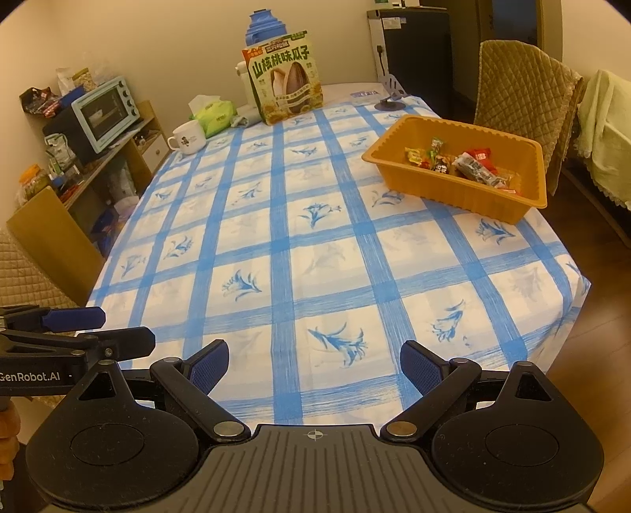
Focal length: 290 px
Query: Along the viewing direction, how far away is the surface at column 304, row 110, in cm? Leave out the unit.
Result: 76.7
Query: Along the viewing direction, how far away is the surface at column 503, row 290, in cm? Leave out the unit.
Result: 29.4
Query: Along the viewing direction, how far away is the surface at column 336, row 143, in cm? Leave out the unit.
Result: 59.4
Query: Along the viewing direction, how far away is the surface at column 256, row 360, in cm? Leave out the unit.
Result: 30.4
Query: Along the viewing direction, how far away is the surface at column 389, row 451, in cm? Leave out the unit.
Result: 5.0
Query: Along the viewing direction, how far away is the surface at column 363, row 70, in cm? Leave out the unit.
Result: 121.2
